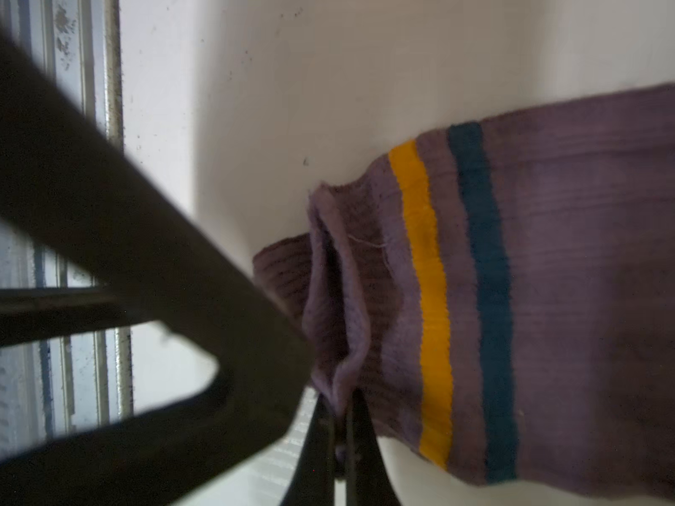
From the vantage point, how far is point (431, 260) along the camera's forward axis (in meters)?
0.085

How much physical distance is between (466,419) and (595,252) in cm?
5.6

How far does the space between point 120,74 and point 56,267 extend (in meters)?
0.106

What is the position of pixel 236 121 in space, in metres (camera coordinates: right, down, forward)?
(-0.042, -0.051, 0.117)

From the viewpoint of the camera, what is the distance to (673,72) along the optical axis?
7.0 centimetres

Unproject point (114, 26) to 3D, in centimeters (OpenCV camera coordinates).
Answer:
(-10.8, -10.3, 13.5)

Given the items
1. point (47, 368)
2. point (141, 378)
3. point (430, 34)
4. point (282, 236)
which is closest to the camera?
point (430, 34)

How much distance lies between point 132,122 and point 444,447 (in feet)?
0.595

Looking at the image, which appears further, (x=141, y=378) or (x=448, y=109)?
(x=141, y=378)

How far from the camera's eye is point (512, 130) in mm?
76

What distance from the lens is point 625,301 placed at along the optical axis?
7.0cm

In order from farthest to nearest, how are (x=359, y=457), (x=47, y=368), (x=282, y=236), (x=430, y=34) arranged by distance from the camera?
1. (x=47, y=368)
2. (x=282, y=236)
3. (x=430, y=34)
4. (x=359, y=457)

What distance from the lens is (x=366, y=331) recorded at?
0.093 meters

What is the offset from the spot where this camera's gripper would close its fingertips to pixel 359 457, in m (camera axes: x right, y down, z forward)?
(0.006, -0.004, -0.029)

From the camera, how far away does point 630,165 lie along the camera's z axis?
67mm

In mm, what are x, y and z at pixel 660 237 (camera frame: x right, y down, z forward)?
(75, -4, 65)

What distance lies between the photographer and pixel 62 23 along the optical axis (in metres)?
0.143

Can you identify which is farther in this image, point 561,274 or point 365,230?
point 365,230

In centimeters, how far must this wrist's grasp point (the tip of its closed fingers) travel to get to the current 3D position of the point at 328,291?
3.6

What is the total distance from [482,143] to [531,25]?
1.45 inches

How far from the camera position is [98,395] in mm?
160

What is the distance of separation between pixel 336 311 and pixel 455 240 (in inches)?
1.72

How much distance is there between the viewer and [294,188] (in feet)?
0.362

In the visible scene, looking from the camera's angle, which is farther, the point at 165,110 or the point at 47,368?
the point at 47,368

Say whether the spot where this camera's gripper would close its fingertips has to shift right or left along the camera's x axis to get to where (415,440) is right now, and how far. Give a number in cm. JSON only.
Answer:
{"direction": "right", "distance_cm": 2.6}

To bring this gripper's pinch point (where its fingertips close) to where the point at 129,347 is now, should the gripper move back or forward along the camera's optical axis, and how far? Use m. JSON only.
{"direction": "forward", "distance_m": 0.057}

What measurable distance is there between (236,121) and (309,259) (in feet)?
0.210
